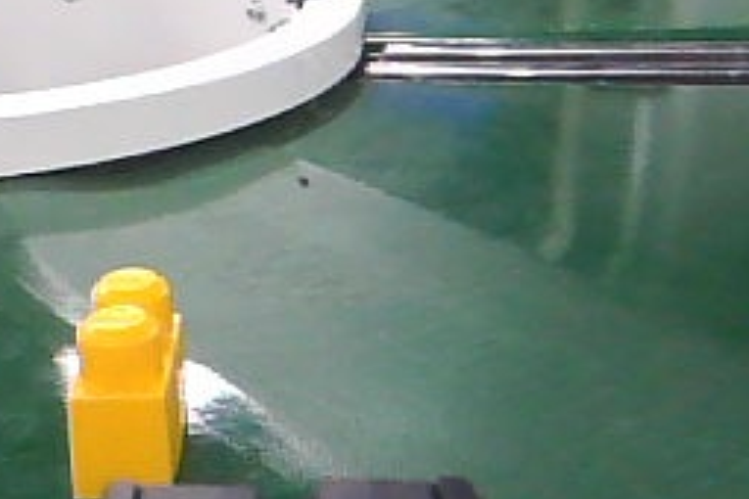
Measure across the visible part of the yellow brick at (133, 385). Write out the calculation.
Physical span ≈ 3.6 cm
Opposite edges: (69, 385), (183, 385)
Span in pixels = 183 − 69 = 114 px
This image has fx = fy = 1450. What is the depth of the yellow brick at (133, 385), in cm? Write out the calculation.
Distance = focal length × physical span / span in pixels = 1450 × 3.6 / 114 = 45.8 cm
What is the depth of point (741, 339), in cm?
55.6
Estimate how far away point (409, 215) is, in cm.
68.7
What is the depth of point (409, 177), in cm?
74.0
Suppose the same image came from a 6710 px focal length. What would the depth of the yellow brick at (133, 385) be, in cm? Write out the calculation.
Distance = focal length × physical span / span in pixels = 6710 × 3.6 / 114 = 211.9 cm
